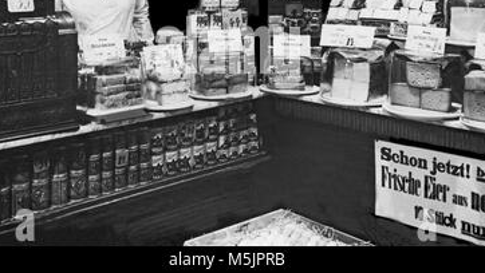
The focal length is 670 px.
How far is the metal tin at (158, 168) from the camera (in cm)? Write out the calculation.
Endpoints: (158, 154), (158, 179)
True span ≈ 13.4 cm
Span in pixels = 179 - 154 = 25 px
Distance from the camera = focal length × true span / span in pixels = 670 × 13.4 / 25 = 359.1 cm
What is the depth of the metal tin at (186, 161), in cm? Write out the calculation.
Endpoints: (185, 147), (185, 172)
True span ≈ 13.8 cm
Span in pixels = 172 - 147 = 25 px
Distance from the camera = focal length × true span / span in pixels = 670 × 13.8 / 25 = 369.8 cm
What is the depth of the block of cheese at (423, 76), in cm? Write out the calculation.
Endpoints: (405, 74), (441, 74)
True span ≈ 17.3 cm
Span in pixels = 441 - 405 = 36 px
Distance from the camera = focal length × true span / span in pixels = 670 × 17.3 / 36 = 322.0 cm
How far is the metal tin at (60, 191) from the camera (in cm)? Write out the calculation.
Endpoints: (59, 173), (58, 205)
True span ≈ 14.5 cm
Span in pixels = √((59 - 58)² + (205 - 173)²) = 32 px
Distance from the camera = focal length × true span / span in pixels = 670 × 14.5 / 32 = 303.6 cm
